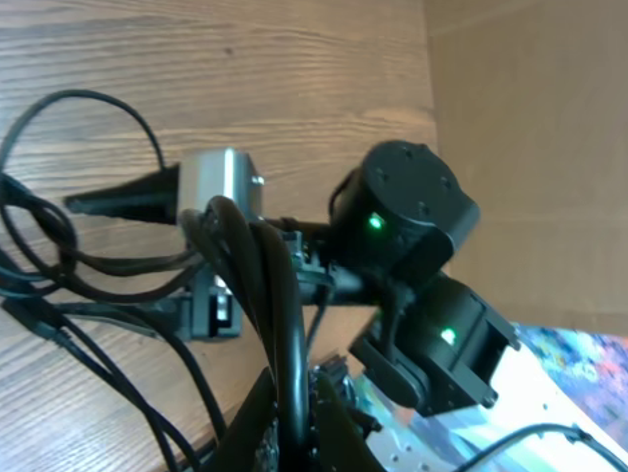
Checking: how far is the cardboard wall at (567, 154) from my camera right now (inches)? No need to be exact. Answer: 30 in
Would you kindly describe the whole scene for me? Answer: Black and silver mechanical equipment with two glowing green lights is seen above a wood-grained surface. Several black cables loop on the left and run through the middle of the view. A plain brown panel that looks like cardboard is at the upper right, with a colourful patterned area below it.
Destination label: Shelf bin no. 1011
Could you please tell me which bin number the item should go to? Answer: Bin no. 1011
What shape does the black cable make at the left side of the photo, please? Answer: A rounded loop
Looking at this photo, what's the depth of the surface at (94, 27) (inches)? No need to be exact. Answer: 16 in
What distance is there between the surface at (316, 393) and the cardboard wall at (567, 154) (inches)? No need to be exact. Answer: 33 in
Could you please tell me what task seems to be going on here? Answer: Some black and silver robotic equipment seems to be working with, or being positioned around, a bundle of black cables, though the exact task isn't clear.
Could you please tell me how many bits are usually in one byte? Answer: Eight bits
